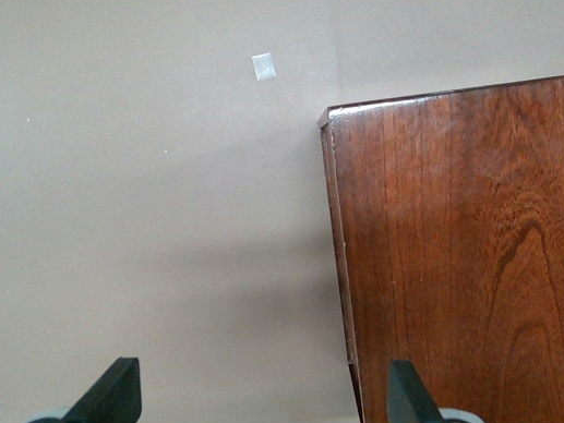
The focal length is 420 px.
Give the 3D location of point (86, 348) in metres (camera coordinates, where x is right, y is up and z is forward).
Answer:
(-0.277, -0.195, 0.601)

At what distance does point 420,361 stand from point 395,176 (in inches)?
6.49

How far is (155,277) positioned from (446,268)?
1.278 ft

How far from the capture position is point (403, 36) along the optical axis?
1.708 ft

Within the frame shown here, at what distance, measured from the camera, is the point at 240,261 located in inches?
22.57

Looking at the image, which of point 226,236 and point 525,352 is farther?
point 226,236

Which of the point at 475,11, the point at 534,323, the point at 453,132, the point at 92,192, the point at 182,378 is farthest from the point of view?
the point at 182,378

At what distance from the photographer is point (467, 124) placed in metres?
0.333

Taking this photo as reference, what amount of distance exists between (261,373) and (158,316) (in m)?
0.165

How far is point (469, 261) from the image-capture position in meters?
0.350

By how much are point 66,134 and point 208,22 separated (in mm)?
235

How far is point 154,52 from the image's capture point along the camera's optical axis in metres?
0.534

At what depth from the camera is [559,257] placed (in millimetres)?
347

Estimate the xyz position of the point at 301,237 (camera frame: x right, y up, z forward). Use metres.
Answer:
(0.027, -0.034, 0.565)

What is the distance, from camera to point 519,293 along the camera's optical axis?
353 millimetres

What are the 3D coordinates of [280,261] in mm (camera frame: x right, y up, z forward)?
(-1, -67, 571)

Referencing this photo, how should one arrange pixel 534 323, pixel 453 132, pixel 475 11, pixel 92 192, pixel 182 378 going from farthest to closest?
1. pixel 182 378
2. pixel 92 192
3. pixel 475 11
4. pixel 534 323
5. pixel 453 132

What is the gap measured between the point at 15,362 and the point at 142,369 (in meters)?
0.184

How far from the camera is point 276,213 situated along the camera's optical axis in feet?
1.841

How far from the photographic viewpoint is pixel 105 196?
0.566 metres

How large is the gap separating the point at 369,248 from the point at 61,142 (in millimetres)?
432

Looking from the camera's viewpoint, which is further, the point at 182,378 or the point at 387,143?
the point at 182,378

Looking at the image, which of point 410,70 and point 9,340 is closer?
point 410,70
